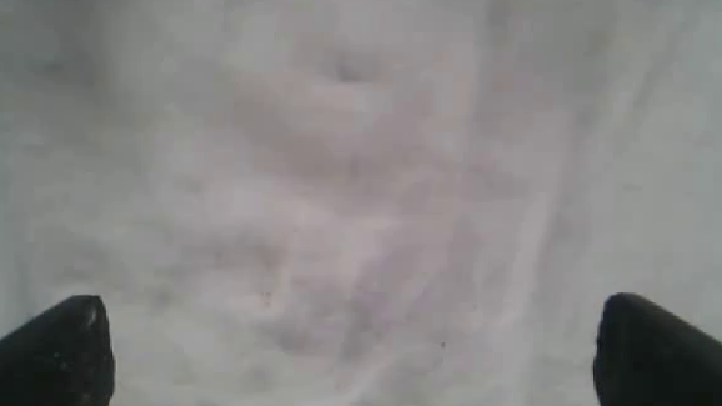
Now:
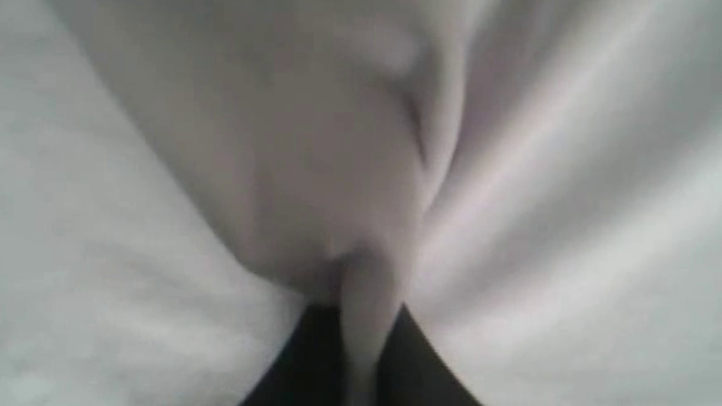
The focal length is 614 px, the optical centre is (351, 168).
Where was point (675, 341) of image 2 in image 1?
[695, 305]
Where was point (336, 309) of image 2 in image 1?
on the gripper
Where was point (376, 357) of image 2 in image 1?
on the gripper
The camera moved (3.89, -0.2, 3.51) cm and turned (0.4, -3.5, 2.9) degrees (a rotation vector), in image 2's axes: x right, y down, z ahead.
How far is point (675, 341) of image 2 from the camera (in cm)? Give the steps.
Match in image 1: (695, 305)
Lens distortion: small
Without the rotation = (695, 305) rotated by (-0.4, 3.5, -2.9) degrees = (754, 296)
Parallax in x = 754 − 675 = 79 px
Pixels from centre = 754 − 351 = 403 px
Depth = (focal length × move right − pixels from centre × move ahead) / parallax = (614 × 3.89 − 403 × 3.51) / 79 = (2388.46 − 1414.53) / 79 = 973.93 / 79 = 12.3 cm
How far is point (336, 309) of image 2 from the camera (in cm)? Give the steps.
Match in image 1: it moves with the camera, so can't triangulate
Estimated depth ≈ 10.7 cm
